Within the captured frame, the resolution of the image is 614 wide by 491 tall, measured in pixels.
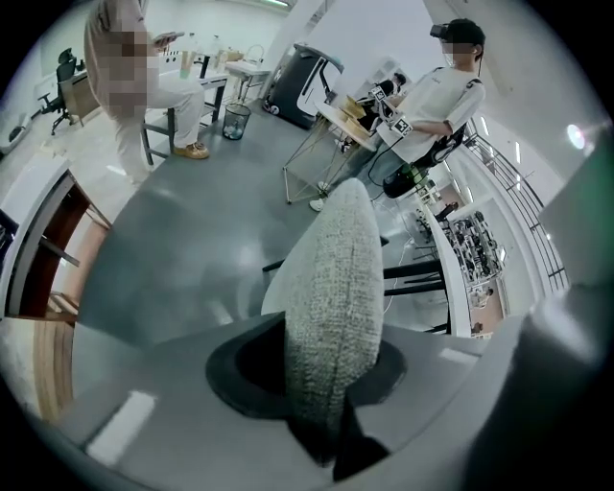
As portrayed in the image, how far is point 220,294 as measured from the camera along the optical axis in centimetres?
65.1

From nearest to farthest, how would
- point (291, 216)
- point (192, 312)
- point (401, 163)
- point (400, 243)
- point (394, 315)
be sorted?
point (192, 312) → point (401, 163) → point (291, 216) → point (394, 315) → point (400, 243)

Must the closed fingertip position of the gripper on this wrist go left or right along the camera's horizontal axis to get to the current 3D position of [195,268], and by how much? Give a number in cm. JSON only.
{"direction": "left", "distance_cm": 56.1}

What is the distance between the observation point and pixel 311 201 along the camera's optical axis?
123.5cm

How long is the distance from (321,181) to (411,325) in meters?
2.028

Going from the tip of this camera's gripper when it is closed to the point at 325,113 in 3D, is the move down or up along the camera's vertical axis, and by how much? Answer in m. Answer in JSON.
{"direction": "up", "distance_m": 0.734}

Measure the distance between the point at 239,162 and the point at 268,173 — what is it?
25.3cm

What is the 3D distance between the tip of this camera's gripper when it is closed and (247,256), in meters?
0.765

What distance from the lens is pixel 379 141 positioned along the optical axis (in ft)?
2.306

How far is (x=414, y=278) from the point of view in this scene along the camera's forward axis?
6.010 feet

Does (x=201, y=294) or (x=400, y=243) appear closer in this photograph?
(x=201, y=294)

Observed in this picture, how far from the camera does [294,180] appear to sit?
49.64 inches

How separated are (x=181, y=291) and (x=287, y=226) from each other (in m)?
0.751

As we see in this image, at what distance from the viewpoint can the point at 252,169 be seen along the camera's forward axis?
3.512 ft

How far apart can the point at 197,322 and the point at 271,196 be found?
942 mm

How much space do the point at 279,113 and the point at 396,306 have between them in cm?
291.1

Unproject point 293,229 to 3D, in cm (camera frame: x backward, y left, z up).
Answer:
(-104.1, 7.7, 9.7)

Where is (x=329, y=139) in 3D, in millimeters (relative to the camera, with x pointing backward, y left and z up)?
(-2196, -453, 1818)

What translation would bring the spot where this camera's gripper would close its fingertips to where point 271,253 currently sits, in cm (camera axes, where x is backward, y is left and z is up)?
(-77.2, 21.1, -1.3)

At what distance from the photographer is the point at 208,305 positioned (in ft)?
1.976

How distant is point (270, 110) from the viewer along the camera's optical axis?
1577 mm

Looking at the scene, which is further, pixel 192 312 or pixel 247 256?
pixel 247 256

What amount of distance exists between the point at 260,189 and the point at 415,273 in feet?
3.648

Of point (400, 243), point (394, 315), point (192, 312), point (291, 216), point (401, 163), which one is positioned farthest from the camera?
point (400, 243)

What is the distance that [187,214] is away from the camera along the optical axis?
2.291ft

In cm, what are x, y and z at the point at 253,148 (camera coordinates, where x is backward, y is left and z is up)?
(-117.9, 47.0, 89.6)
